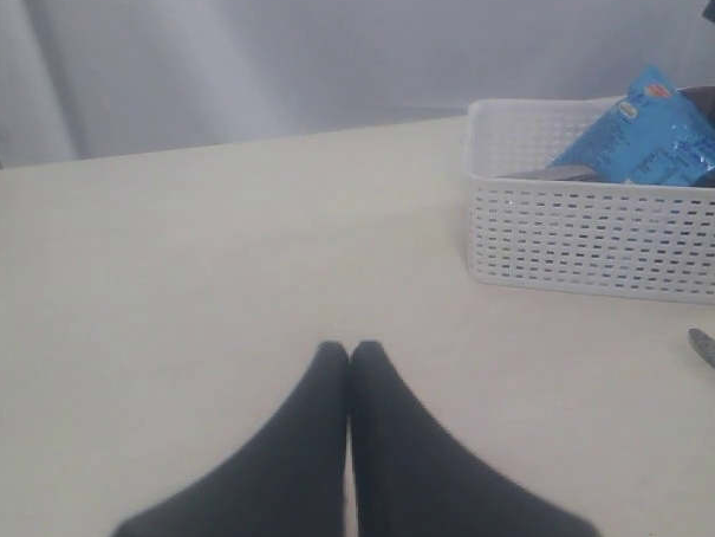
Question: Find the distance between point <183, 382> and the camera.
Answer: 378 millimeters

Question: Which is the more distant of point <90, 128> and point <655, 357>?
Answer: point <90, 128>

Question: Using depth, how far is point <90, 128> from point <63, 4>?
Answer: 134 millimeters

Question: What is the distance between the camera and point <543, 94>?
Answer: 739 millimeters

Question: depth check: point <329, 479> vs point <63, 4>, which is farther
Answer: point <63, 4>

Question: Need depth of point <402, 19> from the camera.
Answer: 647 millimeters

